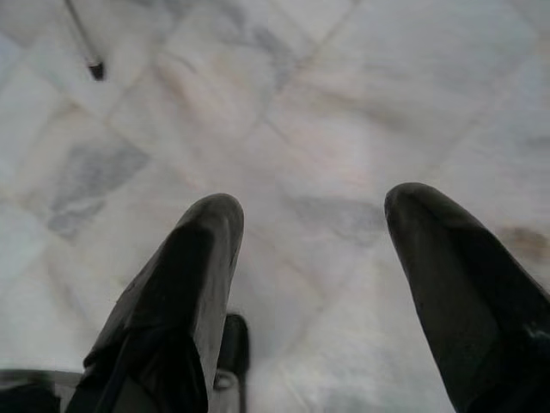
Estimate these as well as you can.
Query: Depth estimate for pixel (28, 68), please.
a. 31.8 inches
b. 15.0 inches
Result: a. 31.8 inches
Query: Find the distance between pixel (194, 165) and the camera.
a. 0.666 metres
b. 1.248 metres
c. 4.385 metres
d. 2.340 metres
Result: a. 0.666 metres
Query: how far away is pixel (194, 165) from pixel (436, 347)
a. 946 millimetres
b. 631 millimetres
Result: b. 631 millimetres
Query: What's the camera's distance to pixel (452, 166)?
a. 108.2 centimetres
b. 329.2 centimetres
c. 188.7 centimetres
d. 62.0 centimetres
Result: d. 62.0 centimetres
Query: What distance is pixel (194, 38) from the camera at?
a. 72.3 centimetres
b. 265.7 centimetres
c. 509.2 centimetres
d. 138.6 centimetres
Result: a. 72.3 centimetres
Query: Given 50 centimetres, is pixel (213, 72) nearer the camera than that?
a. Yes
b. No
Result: b. No
